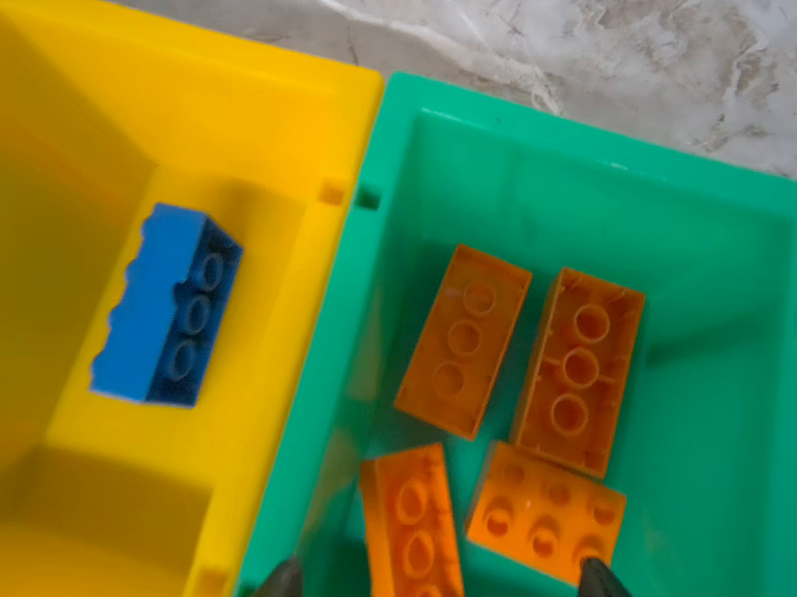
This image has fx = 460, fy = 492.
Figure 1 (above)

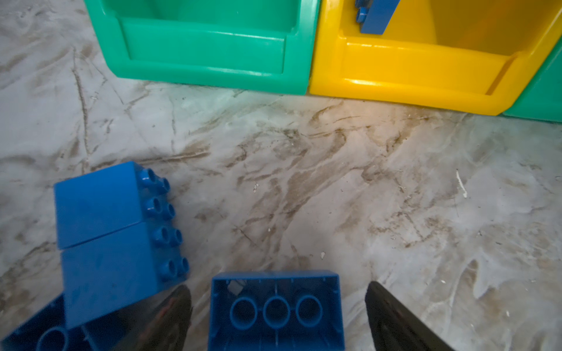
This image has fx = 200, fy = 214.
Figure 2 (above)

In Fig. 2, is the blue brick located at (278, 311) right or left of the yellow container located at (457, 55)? Left
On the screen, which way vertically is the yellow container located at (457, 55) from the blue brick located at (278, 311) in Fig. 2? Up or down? Up
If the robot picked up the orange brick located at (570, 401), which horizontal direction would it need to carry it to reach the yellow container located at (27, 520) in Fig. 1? Left
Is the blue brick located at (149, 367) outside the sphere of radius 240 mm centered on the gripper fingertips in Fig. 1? No
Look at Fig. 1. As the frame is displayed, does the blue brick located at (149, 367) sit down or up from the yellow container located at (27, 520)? Up
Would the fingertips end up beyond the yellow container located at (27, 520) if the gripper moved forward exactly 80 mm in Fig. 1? Yes
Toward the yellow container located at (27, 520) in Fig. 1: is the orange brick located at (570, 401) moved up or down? Down
